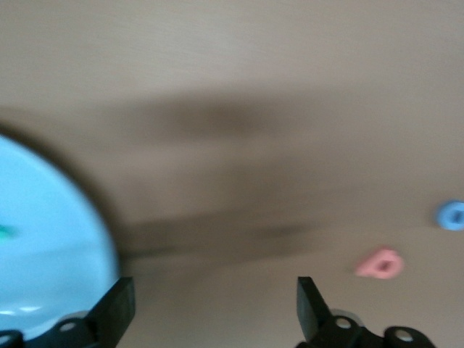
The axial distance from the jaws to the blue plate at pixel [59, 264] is 40 millimetres.
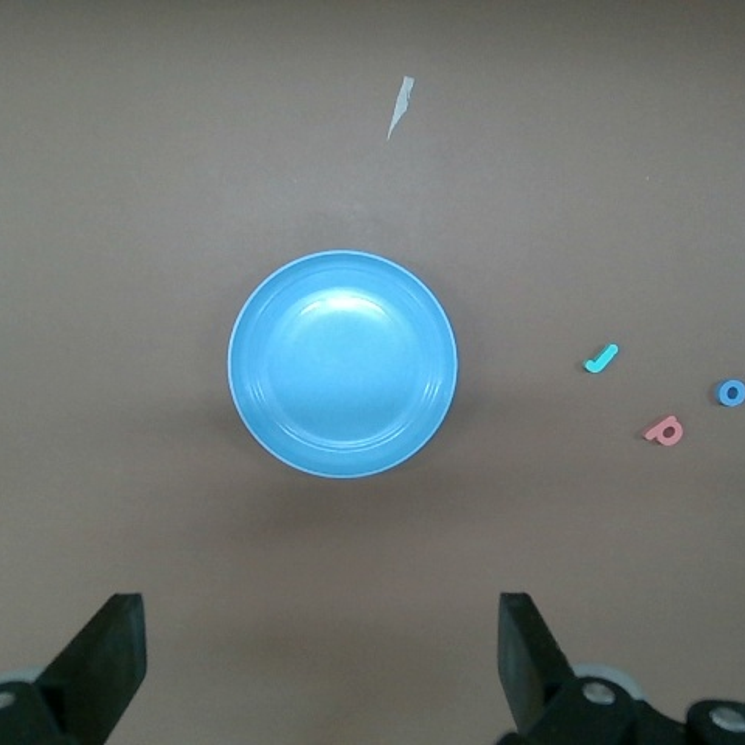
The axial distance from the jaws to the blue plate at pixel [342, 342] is 378 millimetres.
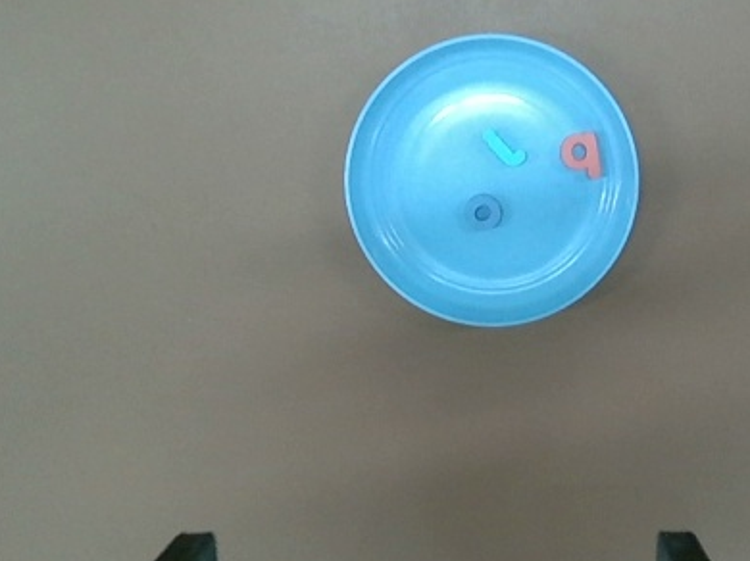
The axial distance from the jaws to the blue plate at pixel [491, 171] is 363 millimetres.
